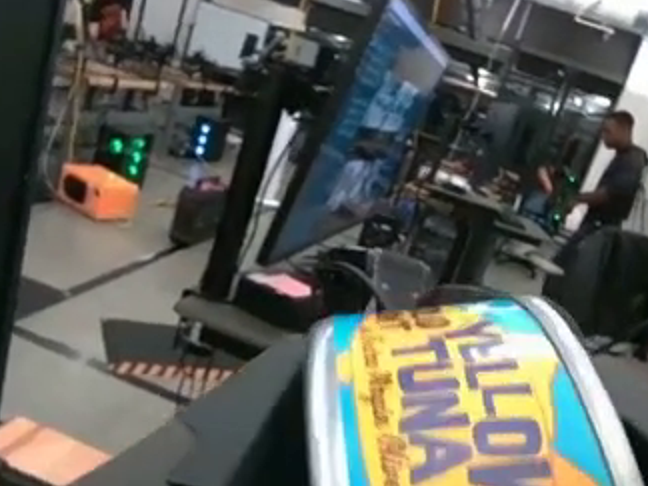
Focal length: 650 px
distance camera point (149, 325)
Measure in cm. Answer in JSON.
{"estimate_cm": 331.7}

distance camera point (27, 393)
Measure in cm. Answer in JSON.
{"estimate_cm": 249.2}

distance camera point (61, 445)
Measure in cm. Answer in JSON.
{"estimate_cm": 82.6}

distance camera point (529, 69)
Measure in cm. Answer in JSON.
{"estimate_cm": 544.0}

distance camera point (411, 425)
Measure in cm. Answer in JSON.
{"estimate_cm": 7.2}

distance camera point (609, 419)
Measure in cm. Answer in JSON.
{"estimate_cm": 7.1}

